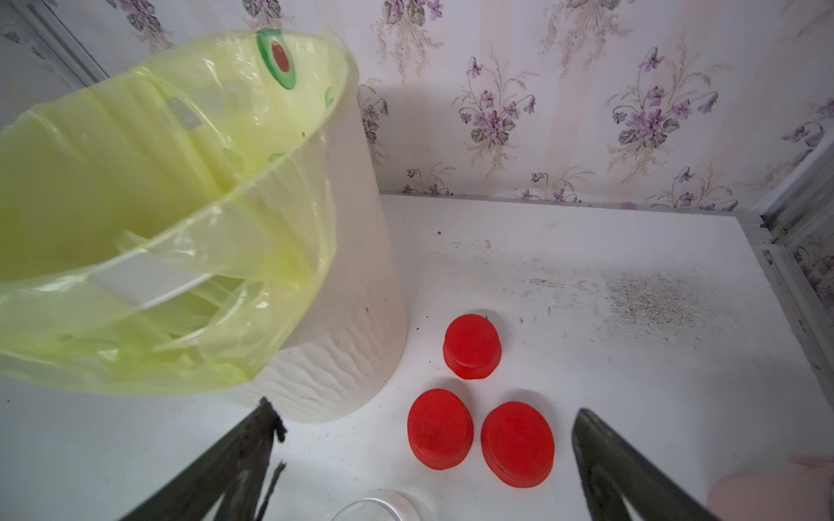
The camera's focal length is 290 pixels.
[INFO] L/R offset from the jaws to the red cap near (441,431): right: 0.8 inches
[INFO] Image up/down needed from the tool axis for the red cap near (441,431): down
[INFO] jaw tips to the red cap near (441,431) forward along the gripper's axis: 5.2 inches
